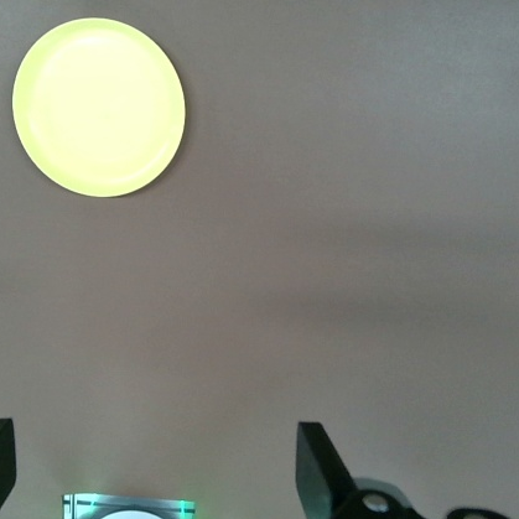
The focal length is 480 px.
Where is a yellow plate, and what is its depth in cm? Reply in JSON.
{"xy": [97, 87], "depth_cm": 52.3}
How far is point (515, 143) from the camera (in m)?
0.546
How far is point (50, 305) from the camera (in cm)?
60.7
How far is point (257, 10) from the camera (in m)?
0.503
